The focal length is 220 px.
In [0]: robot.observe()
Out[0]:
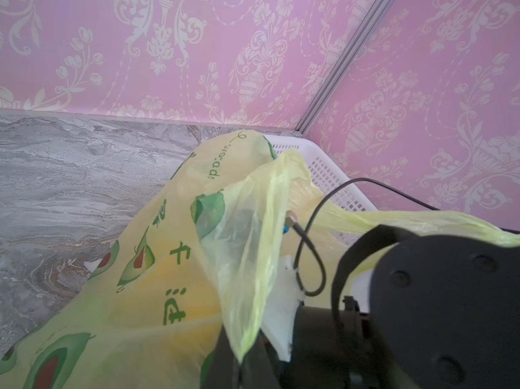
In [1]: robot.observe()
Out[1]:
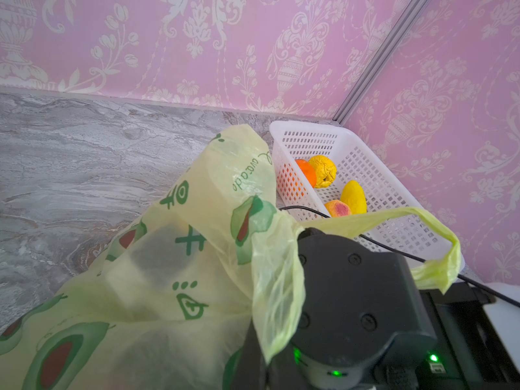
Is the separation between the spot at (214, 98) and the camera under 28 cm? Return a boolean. False
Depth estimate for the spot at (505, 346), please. 12.0 cm
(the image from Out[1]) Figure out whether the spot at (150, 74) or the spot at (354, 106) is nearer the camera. The spot at (150, 74)
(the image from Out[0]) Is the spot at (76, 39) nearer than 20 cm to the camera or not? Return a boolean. False
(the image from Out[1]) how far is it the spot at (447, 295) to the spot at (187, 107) 54.5 cm
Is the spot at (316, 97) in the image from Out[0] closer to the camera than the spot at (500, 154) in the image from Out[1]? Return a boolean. False
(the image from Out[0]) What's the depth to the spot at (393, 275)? 9.5 cm
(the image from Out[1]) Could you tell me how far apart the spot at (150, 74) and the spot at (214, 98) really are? 15.7 cm
